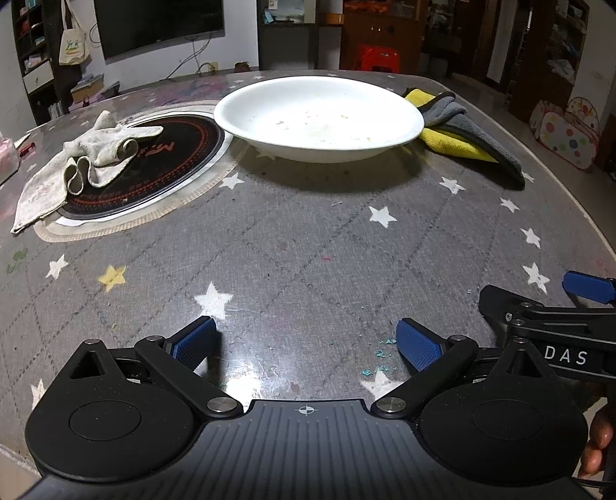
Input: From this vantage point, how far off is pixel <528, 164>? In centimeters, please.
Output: Approximately 31.4 centimeters
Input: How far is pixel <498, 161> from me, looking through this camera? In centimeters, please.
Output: Approximately 24.4 centimeters
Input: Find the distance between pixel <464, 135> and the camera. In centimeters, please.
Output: Approximately 26.3 centimeters
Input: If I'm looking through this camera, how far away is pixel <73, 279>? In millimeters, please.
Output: Approximately 170 millimeters
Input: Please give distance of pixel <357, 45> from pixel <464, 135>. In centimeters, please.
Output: Approximately 213.0 centimeters
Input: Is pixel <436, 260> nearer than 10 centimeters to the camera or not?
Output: No
